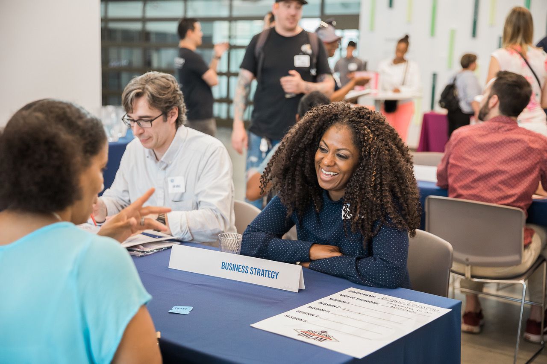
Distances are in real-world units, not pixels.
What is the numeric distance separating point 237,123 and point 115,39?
12861mm

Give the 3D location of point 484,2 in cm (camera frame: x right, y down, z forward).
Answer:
(358, -305, 959)

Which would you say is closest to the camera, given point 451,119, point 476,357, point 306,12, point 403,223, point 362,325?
point 362,325

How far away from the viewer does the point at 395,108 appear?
26.4ft

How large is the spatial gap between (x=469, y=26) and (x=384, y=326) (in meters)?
9.43

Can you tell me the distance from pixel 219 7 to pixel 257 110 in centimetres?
1054

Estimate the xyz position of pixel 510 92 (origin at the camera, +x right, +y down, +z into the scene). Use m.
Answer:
(1.30, -0.49, 3.11)

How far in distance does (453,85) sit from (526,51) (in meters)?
3.91

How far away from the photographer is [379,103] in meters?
8.17

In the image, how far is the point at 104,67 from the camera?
15781mm

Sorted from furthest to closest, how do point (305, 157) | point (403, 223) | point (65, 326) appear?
point (305, 157) > point (403, 223) > point (65, 326)

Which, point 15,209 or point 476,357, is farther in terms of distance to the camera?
point 476,357

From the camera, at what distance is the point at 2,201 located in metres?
1.02

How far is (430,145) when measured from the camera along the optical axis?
27.2 ft

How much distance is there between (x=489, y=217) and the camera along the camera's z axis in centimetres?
291

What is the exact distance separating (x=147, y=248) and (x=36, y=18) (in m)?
2.99

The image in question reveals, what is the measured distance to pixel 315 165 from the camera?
214 centimetres

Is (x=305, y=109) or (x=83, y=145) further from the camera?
(x=305, y=109)

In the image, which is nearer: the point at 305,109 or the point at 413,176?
the point at 413,176

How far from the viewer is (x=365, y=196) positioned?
194 centimetres

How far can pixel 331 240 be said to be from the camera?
204cm

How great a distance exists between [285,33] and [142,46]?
475 inches

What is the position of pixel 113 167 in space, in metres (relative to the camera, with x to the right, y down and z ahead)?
(-1.23, -0.11, 4.36)
